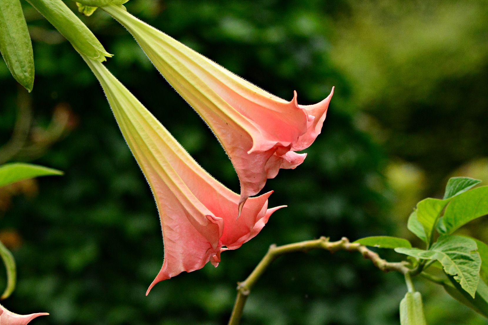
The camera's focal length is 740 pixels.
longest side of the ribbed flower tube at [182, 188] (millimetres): 187
